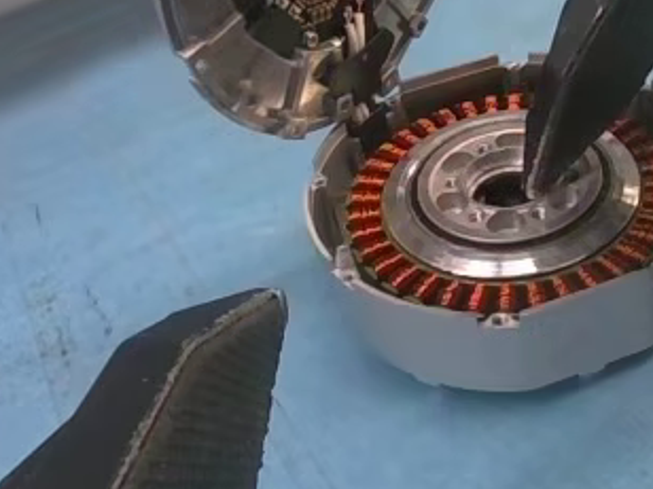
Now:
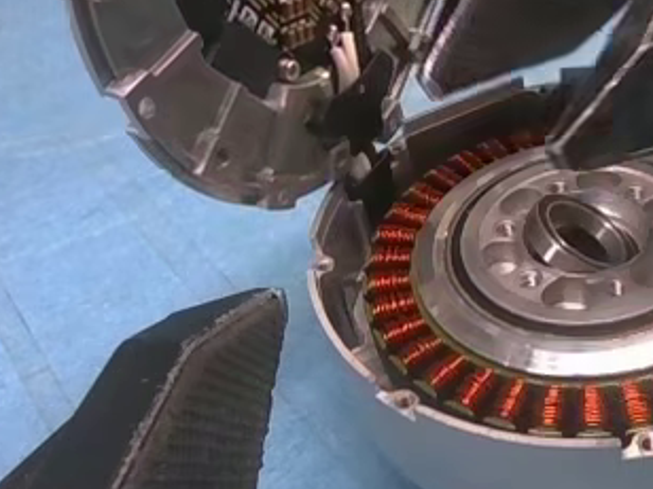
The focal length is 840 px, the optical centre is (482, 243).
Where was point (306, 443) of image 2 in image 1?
out of view
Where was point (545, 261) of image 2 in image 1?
moved
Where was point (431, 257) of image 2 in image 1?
moved
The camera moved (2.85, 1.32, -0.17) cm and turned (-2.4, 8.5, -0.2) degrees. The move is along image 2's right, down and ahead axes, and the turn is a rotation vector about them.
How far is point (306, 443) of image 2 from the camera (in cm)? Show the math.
In image 1: out of view, so can't triangulate
Depth ≈ 16.3 cm
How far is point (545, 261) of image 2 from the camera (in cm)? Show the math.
In image 1: it moved, so can't triangulate
Depth ≈ 13.8 cm
